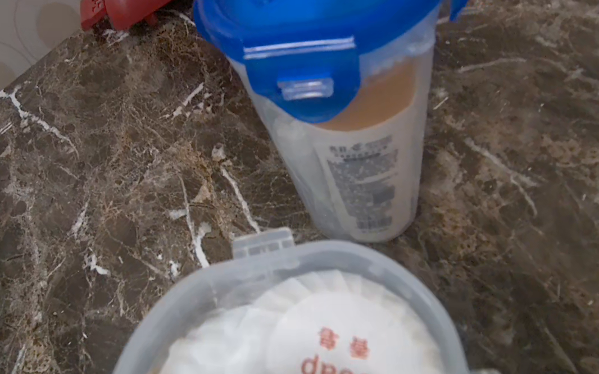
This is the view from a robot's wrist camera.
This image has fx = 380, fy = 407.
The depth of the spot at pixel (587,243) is 0.202 meters.
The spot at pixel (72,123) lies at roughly 0.371 meters from the camera.
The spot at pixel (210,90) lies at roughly 0.340 meters from the camera.
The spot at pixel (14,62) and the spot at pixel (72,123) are 0.220 meters apart.
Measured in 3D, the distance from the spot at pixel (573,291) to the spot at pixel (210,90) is 0.291 meters.
